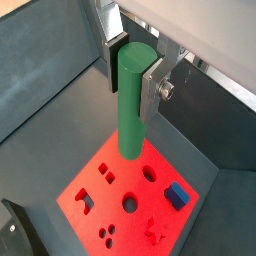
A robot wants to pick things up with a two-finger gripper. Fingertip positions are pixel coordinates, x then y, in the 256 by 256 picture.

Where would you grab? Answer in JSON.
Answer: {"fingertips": [[168, 210], [182, 184]]}

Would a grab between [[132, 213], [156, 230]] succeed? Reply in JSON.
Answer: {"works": false, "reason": "finger_hits_object"}

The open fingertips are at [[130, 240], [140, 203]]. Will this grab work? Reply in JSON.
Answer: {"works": false, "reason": "misses"}

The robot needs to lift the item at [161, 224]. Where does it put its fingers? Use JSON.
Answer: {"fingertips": [[148, 210], [160, 248]]}

